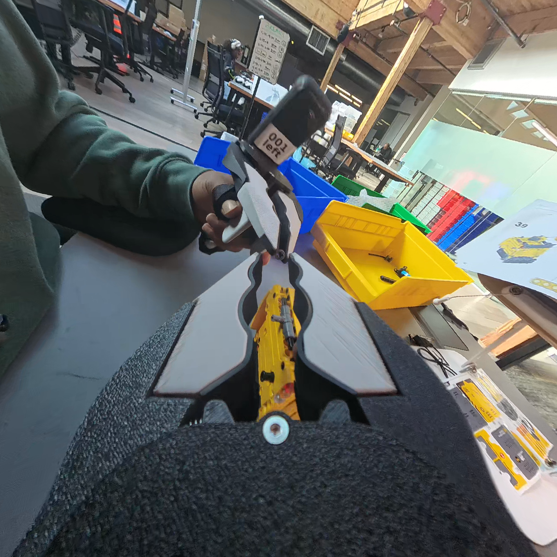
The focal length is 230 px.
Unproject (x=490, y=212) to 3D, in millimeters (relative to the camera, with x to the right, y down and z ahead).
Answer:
(3497, -1094, 3856)

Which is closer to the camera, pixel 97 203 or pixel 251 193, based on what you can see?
pixel 251 193

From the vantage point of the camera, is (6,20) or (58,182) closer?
(6,20)

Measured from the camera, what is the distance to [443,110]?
4.983 m

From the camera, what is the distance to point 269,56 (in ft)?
5.969

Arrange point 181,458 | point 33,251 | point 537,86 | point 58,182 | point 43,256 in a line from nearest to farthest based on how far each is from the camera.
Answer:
point 181,458 → point 33,251 → point 43,256 → point 58,182 → point 537,86

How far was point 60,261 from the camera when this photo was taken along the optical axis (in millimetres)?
238

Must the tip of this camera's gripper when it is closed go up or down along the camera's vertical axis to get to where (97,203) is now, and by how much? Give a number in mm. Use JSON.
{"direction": "up", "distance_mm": 81}

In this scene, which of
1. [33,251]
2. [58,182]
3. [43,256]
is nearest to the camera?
[33,251]

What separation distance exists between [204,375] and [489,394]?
0.495 m

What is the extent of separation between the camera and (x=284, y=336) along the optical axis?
6.54 inches

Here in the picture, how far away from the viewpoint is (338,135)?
10.725 ft

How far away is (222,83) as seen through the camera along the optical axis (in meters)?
2.954

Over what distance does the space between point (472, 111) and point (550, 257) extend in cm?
618.5

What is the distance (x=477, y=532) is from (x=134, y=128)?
129.22 inches

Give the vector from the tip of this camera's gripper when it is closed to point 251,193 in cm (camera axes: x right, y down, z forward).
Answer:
(-2.1, -5.1, 2.8)

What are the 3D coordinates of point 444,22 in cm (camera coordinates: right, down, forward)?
(292.0, -450.2, 410.9)

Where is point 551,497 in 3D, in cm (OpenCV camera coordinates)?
(32.8, 26.3, 28.1)

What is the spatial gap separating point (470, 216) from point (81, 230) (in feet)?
18.195

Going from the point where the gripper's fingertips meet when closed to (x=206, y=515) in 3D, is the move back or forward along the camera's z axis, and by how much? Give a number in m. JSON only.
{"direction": "back", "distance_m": 0.112}

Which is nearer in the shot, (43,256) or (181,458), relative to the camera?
(181,458)

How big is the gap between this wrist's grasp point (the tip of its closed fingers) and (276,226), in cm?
3.3

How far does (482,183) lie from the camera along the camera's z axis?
3970 mm

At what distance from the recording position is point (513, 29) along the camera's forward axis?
3937mm

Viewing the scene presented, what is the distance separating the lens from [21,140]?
0.780ft

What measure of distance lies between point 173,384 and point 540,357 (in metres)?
3.891

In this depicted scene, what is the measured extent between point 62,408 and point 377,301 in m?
0.395
